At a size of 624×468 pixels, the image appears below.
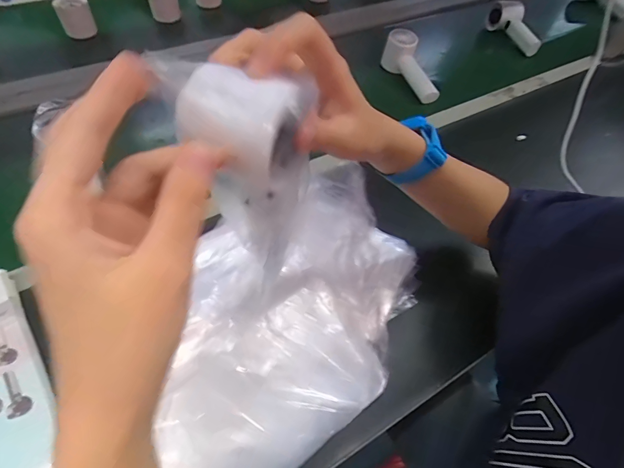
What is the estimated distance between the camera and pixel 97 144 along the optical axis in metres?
0.148

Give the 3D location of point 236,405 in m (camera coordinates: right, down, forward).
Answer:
(-0.068, 0.155, 0.329)

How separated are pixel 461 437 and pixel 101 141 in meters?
0.508

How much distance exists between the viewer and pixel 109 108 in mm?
152

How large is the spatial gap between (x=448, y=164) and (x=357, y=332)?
0.611ft

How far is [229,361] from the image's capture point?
339 mm

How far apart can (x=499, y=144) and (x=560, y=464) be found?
562mm

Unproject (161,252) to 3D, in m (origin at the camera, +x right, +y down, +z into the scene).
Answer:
(-0.057, 0.007, 0.139)

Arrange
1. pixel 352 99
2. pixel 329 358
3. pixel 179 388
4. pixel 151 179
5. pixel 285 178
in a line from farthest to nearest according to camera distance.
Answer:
pixel 329 358
pixel 179 388
pixel 352 99
pixel 285 178
pixel 151 179

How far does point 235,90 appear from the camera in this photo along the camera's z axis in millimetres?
177

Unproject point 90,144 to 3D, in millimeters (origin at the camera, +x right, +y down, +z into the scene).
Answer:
(-88, -36, 146)

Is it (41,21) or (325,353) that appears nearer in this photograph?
(325,353)

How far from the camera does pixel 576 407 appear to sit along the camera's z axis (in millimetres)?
269

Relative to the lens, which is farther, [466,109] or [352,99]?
[466,109]

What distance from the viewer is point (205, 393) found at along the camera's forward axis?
32.7cm

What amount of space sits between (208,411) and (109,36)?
0.838 m

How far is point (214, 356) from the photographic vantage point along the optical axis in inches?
13.28

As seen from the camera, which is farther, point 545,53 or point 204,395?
point 545,53

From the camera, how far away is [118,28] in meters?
0.790

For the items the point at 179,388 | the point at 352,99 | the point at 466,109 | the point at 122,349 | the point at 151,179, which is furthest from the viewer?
the point at 466,109

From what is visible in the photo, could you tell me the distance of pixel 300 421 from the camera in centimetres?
33.7

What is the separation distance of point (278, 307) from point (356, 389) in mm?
109

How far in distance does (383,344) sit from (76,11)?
77.0 cm
